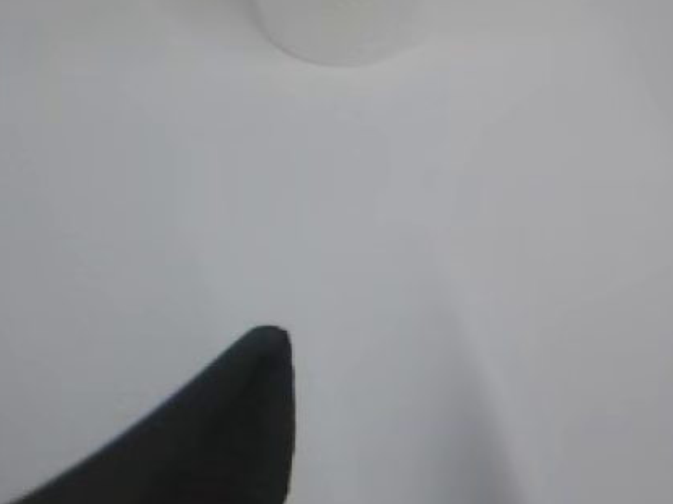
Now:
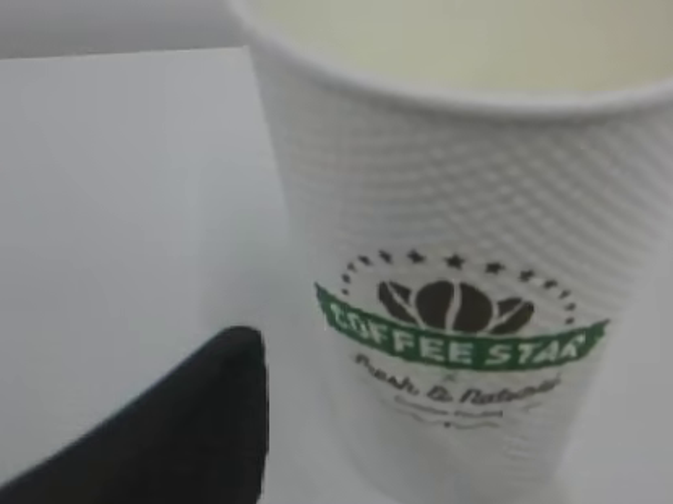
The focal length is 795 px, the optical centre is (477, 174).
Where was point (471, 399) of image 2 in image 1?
out of view
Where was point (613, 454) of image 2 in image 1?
[439, 41]
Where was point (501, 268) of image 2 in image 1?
out of view
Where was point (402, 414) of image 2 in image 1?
out of view
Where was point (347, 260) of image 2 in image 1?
out of view
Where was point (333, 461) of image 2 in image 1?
[256, 37]
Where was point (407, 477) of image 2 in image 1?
[304, 35]
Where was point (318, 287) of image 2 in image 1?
out of view
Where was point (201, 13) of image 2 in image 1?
out of view
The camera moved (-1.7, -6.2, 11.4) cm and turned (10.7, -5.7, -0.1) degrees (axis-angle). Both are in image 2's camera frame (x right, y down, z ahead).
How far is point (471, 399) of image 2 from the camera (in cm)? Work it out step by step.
Match in image 1: out of view, so can't triangulate
Depth ≈ 15.0 cm
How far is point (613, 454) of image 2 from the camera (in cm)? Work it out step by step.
Match in image 1: (439, 41)
Lens distortion: small
Without the rotation = (439, 41) rotated by (-10.7, 5.7, 0.1) degrees = (518, 191)
Disparity in y = 191 - 454 = -263 px
Pixels from centre = 191 - 174 = 17 px
Depth = (focal length · move down - pixels from centre · move ahead) / disparity = (795 · (-6.2) - 17 · 11.4) / (-263) = (-4929 - 193.8) / (-263) = -5122.8 / (-263) = 19.5 cm
